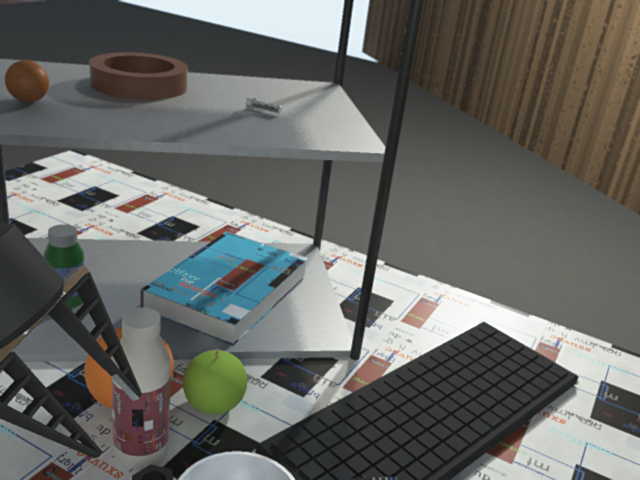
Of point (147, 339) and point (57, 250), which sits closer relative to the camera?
point (147, 339)

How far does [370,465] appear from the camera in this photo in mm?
606

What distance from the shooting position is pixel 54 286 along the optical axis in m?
0.394

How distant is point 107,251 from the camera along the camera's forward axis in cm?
89.6

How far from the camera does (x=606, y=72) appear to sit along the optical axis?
306.7 centimetres

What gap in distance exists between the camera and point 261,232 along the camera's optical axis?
101.7 centimetres

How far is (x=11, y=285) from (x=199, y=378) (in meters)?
0.288

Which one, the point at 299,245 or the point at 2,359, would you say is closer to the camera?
the point at 2,359

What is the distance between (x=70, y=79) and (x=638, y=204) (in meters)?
2.750

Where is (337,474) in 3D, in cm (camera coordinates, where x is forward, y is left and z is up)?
(59.2, -1.5, -20.2)

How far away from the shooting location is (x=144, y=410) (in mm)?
564

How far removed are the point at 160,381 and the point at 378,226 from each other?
26.4cm

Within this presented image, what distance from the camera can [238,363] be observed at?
657 mm

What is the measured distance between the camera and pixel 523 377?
29.42 inches

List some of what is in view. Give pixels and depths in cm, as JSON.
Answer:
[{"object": "bottle", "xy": [152, 410], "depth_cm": 56.8}]

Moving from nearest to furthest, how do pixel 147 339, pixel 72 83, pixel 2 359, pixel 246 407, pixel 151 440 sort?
1. pixel 2 359
2. pixel 147 339
3. pixel 151 440
4. pixel 246 407
5. pixel 72 83

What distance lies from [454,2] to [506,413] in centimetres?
382.1

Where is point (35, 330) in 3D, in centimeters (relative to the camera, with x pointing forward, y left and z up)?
(73.1, 30.4, -9.7)
